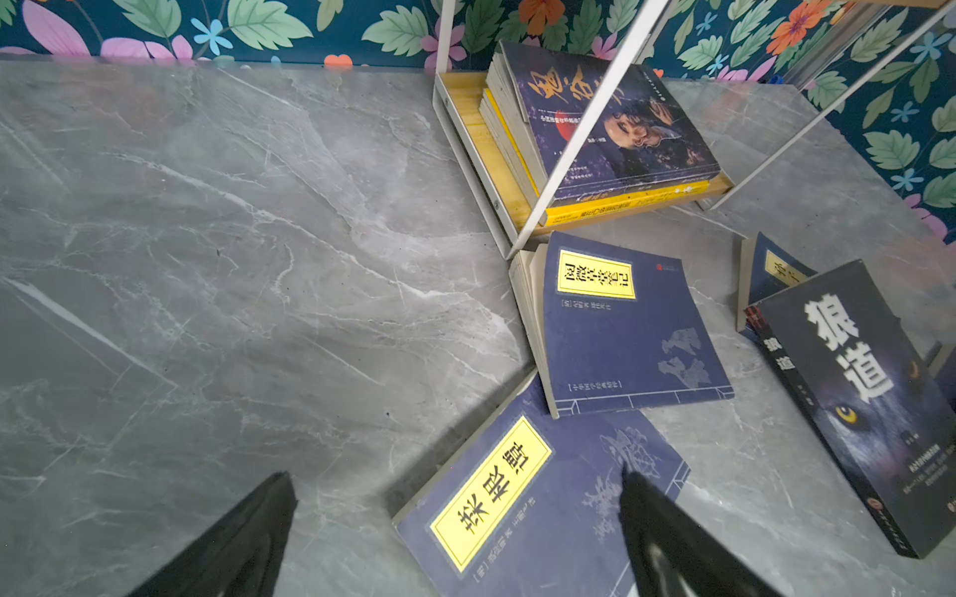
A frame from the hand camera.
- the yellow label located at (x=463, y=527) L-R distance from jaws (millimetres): right: 4
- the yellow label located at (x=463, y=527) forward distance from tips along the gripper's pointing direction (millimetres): 60
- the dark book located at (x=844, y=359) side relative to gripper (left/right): right
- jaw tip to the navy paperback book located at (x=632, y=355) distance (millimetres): 228
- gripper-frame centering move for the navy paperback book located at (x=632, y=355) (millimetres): right: 145, down: 70
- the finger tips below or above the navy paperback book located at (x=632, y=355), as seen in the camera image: below
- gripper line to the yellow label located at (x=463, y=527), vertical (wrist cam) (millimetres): down: 113
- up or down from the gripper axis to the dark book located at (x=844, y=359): down
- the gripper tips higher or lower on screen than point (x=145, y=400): lower
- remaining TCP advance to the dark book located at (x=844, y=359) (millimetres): 190
